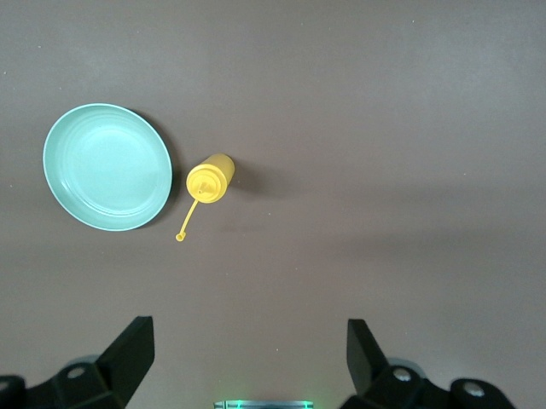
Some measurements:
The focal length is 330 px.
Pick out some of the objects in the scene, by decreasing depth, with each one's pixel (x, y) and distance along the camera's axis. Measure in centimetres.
turquoise plate: [105, 164]; 52.5 cm
yellow squeeze bottle: [207, 181]; 38.0 cm

